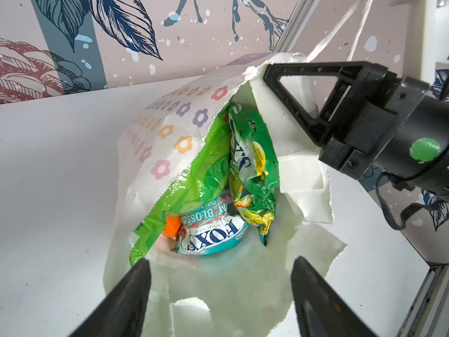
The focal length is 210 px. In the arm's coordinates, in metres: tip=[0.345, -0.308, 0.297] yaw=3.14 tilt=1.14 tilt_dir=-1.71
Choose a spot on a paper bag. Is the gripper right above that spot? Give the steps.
Paper bag: at (182, 122)
Spot straight below the gripper: (162, 303)
Gap right in the image ≈ -0.024 m (as if seen from straight overhead; perspective puts the point's pixel right of the landing spot)
Gap up in the image ≈ 0.088 m
Image right, in the arm's axes = (cos(yaw), sin(yaw)) = (cos(3.14), sin(3.14)) = (-1.000, 0.002)
Image up, in the arm's axes = (-sin(yaw), cos(yaw)) = (-0.002, -1.000)
Move = gap right × image right + gap up × image up = -0.024 × (-1.000, 0.002) + 0.088 × (-0.002, -1.000) = (0.024, -0.088) m
Goal = tip + move = (0.345, -0.308) + (0.024, -0.088) = (0.369, -0.396) m
Length of the move = √(0.024² + (-0.088)²) = 0.091 m
Lined up (within 0.02 m)? 0.091 ≥ 0.02, so no
